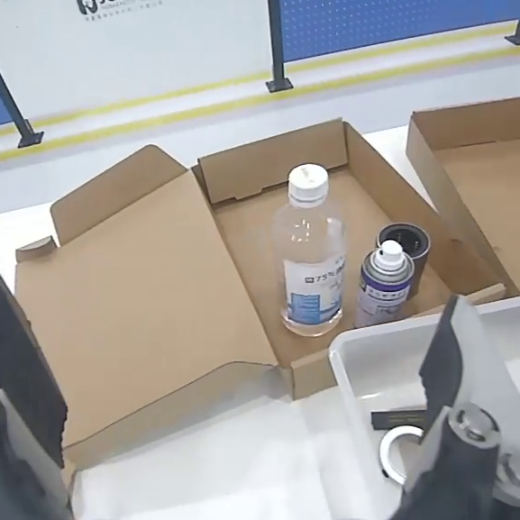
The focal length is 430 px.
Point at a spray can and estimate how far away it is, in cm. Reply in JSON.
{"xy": [384, 286], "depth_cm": 36.8}
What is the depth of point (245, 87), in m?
2.446
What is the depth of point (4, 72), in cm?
223.9
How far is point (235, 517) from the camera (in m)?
0.351
